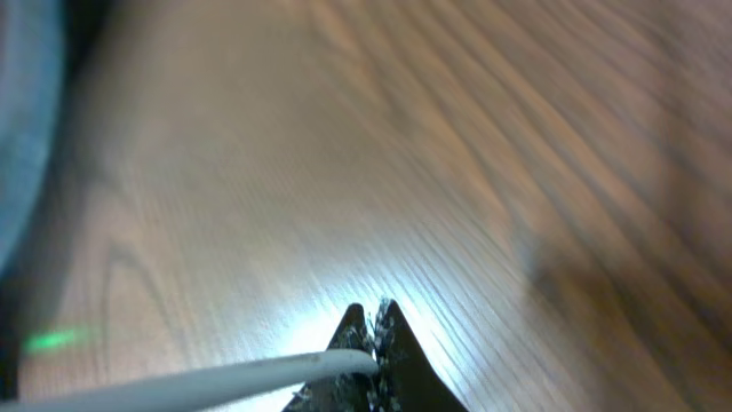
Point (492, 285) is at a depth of 14.4 cm.
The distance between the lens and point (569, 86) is 14.4 cm.
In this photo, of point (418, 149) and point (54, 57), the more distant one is point (54, 57).
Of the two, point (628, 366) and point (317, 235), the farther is point (317, 235).
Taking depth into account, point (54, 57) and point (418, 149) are 39.4 cm apart.
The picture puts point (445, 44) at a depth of 17.3 cm.
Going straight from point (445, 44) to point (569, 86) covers 5.9 cm.
